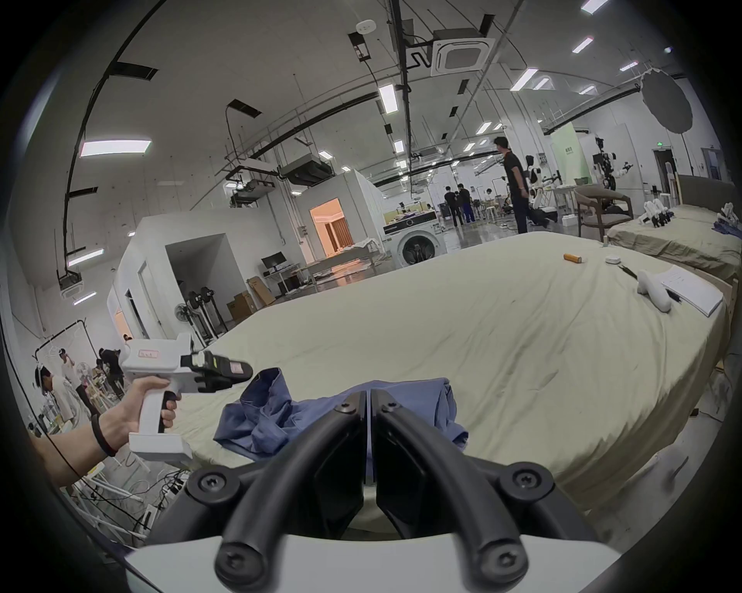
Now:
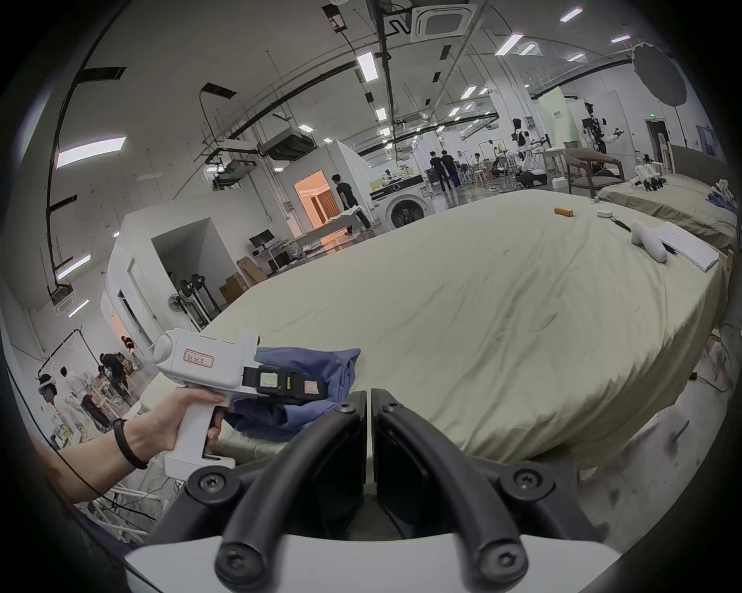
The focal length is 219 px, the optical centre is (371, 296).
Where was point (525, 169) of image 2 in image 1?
[536, 207]
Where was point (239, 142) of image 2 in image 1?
[260, 163]
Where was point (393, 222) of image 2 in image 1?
[404, 257]
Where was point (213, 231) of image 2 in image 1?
[227, 247]
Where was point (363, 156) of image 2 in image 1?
[379, 187]
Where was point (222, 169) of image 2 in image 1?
[241, 187]
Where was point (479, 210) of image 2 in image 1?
[489, 253]
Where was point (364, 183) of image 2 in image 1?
[378, 215]
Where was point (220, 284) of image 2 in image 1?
[228, 300]
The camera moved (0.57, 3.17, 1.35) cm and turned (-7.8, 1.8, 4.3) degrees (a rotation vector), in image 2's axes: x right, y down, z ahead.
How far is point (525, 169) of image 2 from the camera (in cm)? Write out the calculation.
In image 1: (536, 207)
Lens distortion: too large to triangulate
Estimated depth: about 346.3 cm
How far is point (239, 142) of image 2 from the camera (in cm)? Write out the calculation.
In image 1: (260, 163)
Lens distortion: too large to triangulate
Estimated depth: about 364.3 cm
